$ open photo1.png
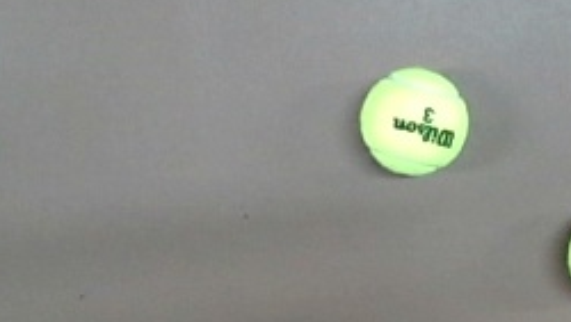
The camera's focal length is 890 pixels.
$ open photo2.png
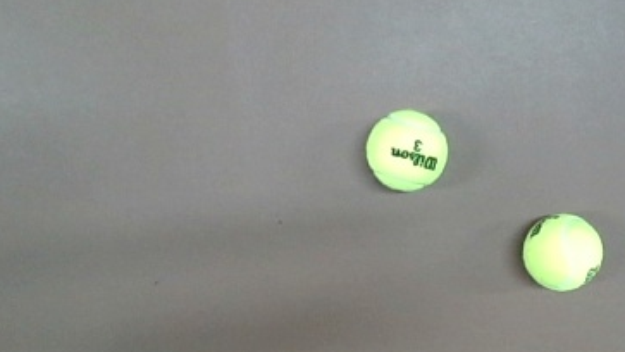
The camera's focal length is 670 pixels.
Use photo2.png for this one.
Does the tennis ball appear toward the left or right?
Right
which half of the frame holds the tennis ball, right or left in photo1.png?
Right
